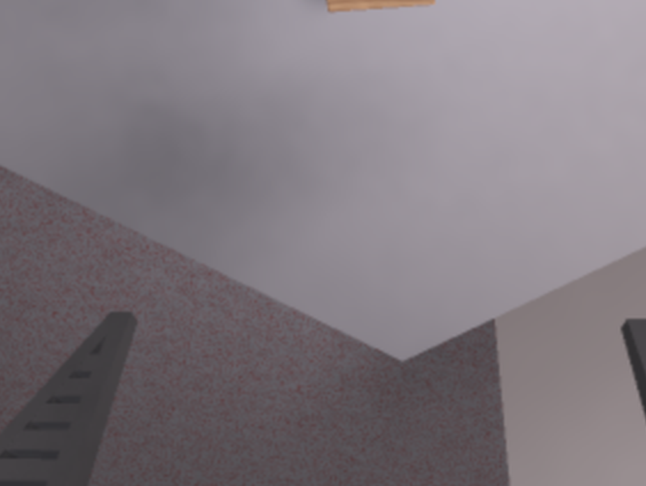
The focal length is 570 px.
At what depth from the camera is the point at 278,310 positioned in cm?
179.2

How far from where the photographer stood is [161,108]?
0.390 m

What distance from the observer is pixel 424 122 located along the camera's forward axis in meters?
0.367

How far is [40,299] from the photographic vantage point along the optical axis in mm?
1907

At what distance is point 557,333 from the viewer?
2.279ft

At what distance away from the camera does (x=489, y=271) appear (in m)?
0.486

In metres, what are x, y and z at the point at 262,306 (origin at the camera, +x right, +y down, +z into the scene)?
(-0.175, 0.183, 1.782)

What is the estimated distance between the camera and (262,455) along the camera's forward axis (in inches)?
111.03

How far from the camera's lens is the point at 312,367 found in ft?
6.782

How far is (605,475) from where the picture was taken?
0.575 metres
